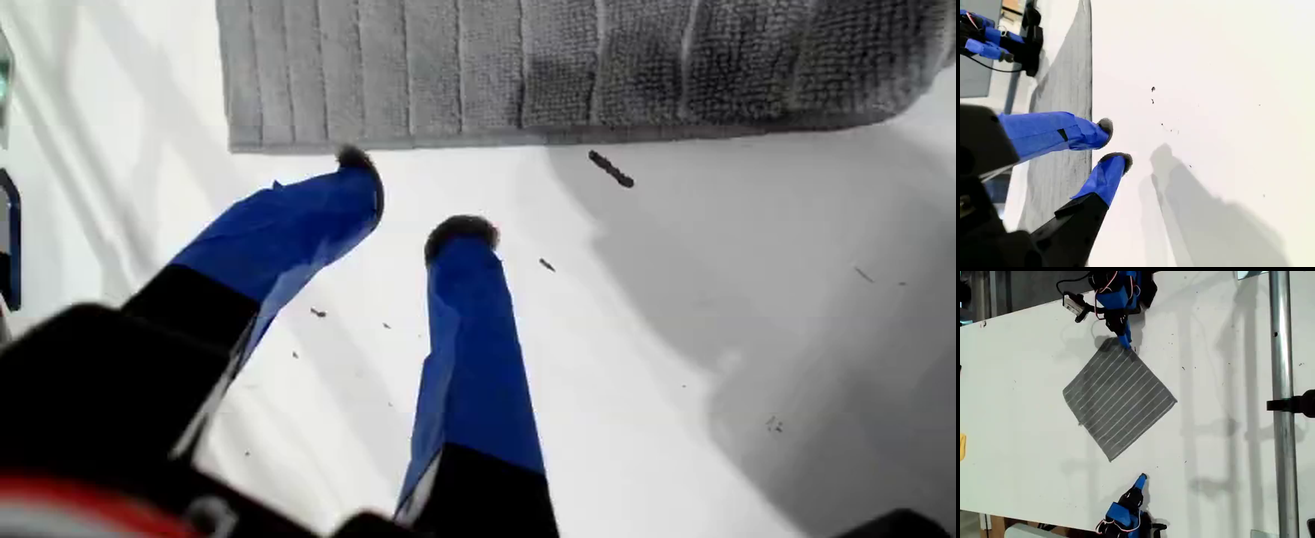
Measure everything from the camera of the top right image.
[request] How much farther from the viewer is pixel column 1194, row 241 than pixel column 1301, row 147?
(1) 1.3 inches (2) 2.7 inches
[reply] 1
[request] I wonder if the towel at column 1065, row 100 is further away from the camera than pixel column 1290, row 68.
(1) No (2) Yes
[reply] 2
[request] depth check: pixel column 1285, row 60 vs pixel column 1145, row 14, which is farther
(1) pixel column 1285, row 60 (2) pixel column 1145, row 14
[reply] 2
